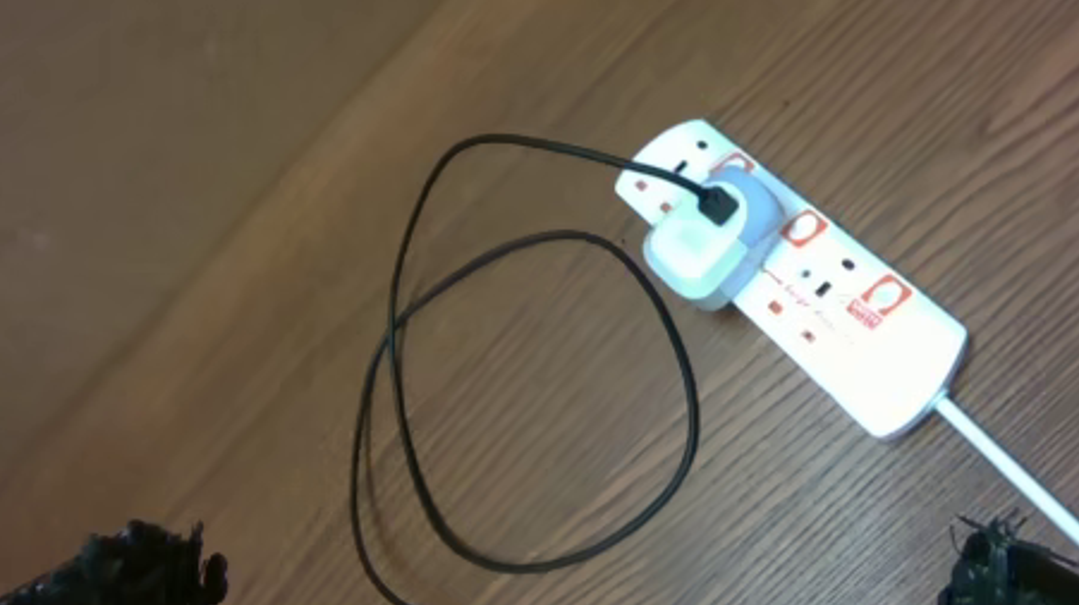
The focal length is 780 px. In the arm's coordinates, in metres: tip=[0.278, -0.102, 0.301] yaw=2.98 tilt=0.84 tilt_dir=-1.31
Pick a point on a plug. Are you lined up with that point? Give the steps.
Plug: pixel (711, 240)
Going straight down, the gripper lands at: (862, 547)
Gap right in the picture ≈ -0.050 m
Gap up in the picture ≈ 0.144 m
Picture right, in the arm's axes = (cos(yaw), sin(yaw)) = (cos(2.98), sin(2.98)) = (-0.987, 0.161)
Picture up, in the arm's axes = (-sin(yaw), cos(yaw)) = (-0.161, -0.987)
Move = gap right · picture right + gap up · picture up = -0.050 · (-0.987, 0.161) + 0.144 · (-0.161, -0.987) = (0.026, -0.150) m
New position = tip + move = (0.278, -0.102) + (0.026, -0.150) = (0.304, -0.252) m
Length of the move = √(0.026² + (-0.150)²) = 0.152 m
Lined up (within 0.02 m)? 0.152 ≥ 0.02, so no
